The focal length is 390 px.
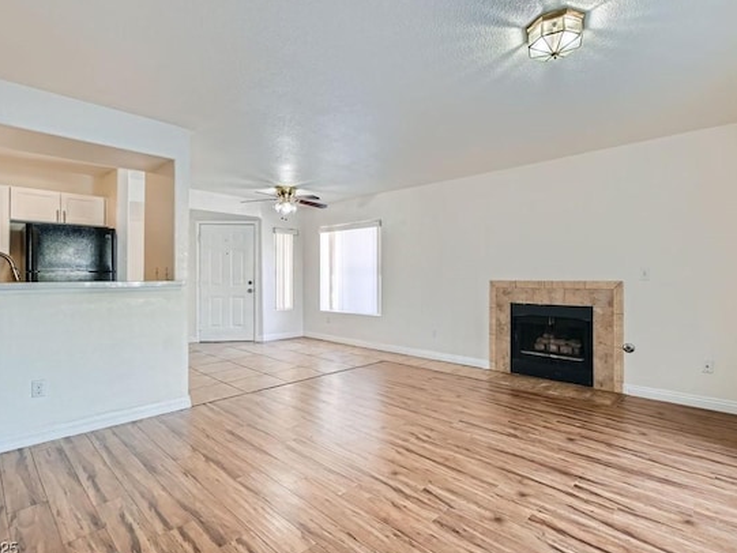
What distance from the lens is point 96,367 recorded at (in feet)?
10.6

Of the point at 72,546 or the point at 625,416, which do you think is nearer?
the point at 72,546

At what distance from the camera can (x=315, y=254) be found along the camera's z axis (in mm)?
7606

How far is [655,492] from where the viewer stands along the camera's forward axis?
2187mm

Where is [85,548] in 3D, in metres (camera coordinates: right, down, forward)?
(-1.27, 1.22, 1.80)

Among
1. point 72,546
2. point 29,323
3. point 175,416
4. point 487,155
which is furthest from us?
point 487,155

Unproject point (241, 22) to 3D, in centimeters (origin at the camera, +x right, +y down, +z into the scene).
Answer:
(-66, -133, 207)

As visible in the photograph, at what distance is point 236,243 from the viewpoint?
7.46 m

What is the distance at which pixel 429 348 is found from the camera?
5.77 meters

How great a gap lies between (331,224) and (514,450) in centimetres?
530

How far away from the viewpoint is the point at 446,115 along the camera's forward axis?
3.24 m

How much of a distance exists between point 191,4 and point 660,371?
4763mm

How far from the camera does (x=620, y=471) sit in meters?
2.42

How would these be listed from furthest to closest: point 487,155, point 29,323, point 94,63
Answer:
1. point 487,155
2. point 29,323
3. point 94,63

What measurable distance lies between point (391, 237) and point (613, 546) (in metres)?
4.93

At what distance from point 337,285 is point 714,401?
211 inches

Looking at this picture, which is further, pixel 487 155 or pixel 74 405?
pixel 487 155

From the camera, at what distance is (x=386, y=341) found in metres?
6.38

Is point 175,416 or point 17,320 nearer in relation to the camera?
point 17,320

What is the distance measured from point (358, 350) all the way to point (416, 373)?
1701mm

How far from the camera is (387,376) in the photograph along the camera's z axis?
479 centimetres

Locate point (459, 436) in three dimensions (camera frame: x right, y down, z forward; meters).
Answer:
(0.70, 1.23, 3.00)

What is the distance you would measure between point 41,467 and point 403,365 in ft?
12.4
